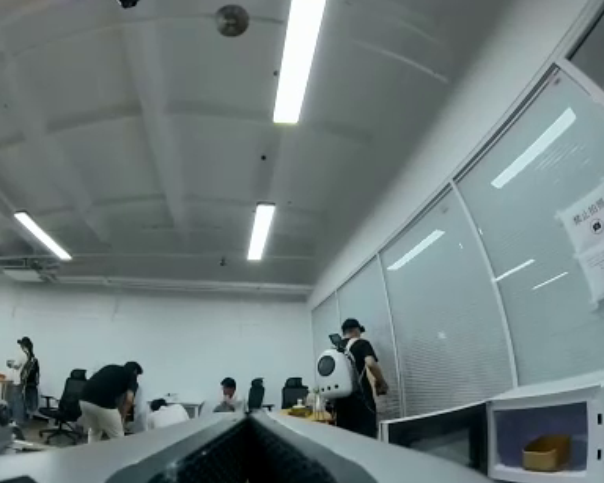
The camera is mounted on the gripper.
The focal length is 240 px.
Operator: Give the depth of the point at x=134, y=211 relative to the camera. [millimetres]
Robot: 3194 mm
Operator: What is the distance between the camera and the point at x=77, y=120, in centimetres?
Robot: 190.0 cm
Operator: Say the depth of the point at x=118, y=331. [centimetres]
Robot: 300.1 cm
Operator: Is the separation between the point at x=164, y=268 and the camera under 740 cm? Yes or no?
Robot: Yes
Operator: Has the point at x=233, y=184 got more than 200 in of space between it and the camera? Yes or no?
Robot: No
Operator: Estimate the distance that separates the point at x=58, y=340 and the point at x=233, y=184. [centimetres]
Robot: 401.5 cm
